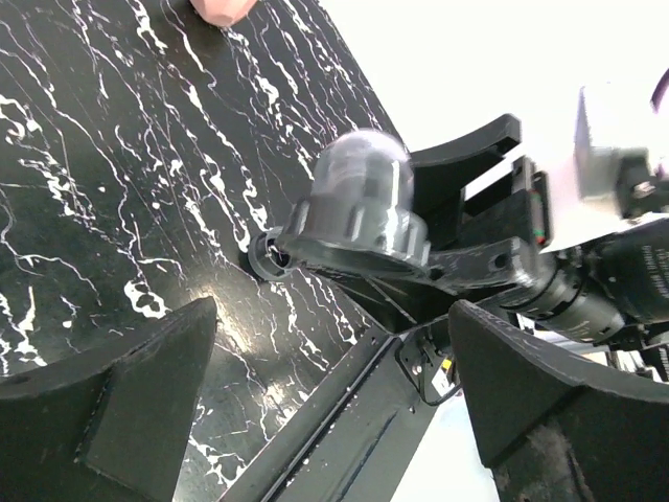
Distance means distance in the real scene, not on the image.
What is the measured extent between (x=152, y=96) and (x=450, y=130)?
1.758 ft

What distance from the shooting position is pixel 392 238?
0.159m

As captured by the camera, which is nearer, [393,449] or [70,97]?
[70,97]

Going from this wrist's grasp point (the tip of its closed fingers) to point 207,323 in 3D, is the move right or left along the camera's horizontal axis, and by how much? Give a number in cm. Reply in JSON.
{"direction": "left", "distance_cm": 4.3}

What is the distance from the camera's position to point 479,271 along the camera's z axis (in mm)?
191

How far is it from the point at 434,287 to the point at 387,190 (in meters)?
0.086

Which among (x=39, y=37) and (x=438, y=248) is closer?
(x=438, y=248)

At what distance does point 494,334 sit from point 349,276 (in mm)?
134

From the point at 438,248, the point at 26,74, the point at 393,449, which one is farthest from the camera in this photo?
the point at 393,449

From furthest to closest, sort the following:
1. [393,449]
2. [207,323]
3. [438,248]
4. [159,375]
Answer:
[393,449] → [438,248] → [207,323] → [159,375]

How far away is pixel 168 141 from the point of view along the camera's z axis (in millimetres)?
432

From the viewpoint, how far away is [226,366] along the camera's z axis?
1.295 ft

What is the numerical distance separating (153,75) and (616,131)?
0.447 m

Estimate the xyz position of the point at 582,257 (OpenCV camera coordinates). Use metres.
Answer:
(0.151, 0.002, 0.248)

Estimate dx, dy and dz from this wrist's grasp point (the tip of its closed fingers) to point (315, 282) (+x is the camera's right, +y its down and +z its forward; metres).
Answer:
(-0.024, 0.015, 0.356)

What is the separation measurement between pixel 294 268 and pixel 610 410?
0.414 meters

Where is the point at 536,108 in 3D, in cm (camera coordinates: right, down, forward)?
(33.6, -24.5, 67.6)

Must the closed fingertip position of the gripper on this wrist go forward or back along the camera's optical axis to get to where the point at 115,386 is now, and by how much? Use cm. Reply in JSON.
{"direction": "back", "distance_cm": 6.6}

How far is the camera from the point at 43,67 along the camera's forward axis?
0.369m

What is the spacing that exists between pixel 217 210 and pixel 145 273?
0.356ft

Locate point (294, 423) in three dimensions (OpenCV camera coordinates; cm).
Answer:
(-4.4, 17.7, 42.7)

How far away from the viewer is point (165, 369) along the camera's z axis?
10.7cm

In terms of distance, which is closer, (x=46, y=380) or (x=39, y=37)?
(x=46, y=380)

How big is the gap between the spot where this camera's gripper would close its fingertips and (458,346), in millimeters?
46

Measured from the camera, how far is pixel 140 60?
17.39 inches

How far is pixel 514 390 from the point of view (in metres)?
0.096

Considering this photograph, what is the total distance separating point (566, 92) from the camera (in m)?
0.645
